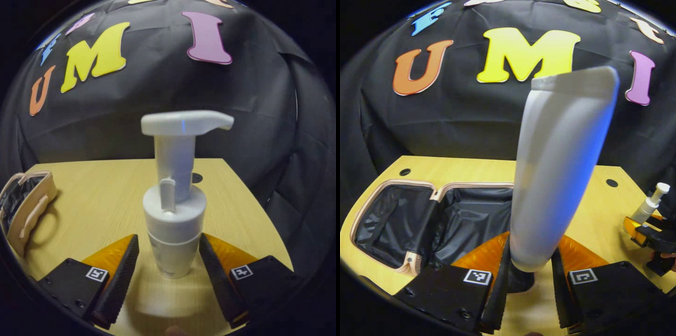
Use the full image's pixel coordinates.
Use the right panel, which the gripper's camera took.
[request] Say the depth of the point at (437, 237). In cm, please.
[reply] 25.8 centimetres or so.
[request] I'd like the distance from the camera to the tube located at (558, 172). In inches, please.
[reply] 2.3 inches, roughly.
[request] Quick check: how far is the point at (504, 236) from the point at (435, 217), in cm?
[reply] I get 21.7 centimetres.
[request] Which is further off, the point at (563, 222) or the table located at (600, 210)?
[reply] The farther one is the table located at (600, 210).
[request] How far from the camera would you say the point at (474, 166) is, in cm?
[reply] That's 56.1 centimetres.
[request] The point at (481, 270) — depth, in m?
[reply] Its depth is about 0.077 metres.
